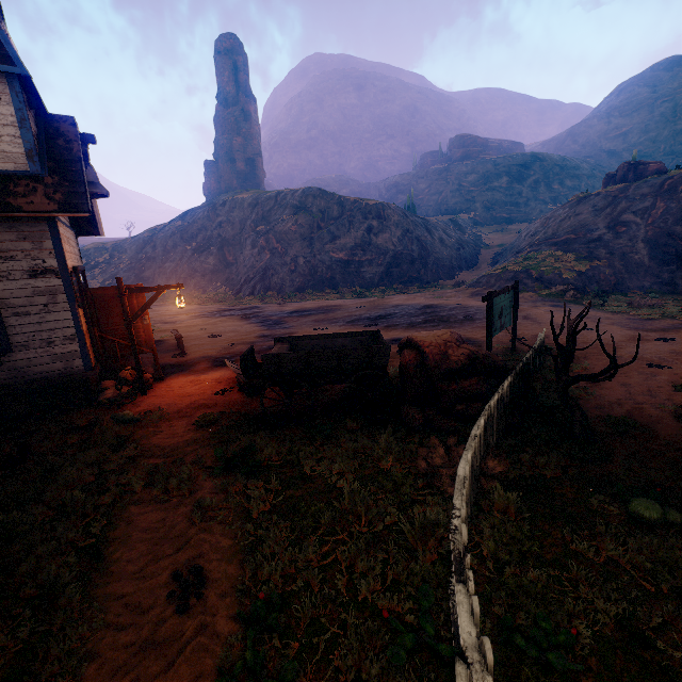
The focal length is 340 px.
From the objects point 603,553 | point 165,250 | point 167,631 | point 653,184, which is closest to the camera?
point 167,631

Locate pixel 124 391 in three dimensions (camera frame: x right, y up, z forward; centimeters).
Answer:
(-615, -144, 967)

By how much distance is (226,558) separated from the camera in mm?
4164

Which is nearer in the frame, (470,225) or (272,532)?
(272,532)

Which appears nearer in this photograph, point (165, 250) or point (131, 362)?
point (131, 362)

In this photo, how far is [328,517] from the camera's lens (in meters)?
4.57

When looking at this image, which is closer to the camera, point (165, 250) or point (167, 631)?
point (167, 631)

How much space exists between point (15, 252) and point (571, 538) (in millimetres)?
12083

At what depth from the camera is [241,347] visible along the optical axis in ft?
48.4

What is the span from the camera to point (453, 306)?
2195 cm

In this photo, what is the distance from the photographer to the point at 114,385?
33.2 feet

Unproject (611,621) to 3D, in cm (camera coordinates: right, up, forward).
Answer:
(254, -264, 320)

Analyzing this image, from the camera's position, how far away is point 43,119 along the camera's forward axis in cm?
919

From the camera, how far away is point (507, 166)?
60.7 m

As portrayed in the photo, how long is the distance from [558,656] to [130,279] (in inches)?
2066

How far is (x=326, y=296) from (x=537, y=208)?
44.3 meters

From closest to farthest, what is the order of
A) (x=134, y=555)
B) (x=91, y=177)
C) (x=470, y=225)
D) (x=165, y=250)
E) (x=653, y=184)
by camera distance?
(x=134, y=555)
(x=91, y=177)
(x=653, y=184)
(x=165, y=250)
(x=470, y=225)

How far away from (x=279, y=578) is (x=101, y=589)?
2.02 metres

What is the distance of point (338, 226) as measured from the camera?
3897 centimetres

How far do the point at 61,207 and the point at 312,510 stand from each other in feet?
28.4

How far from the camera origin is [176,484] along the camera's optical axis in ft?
18.0

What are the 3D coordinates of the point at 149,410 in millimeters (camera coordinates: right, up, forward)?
(-4860, -1773, 8664)

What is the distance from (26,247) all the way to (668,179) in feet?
124
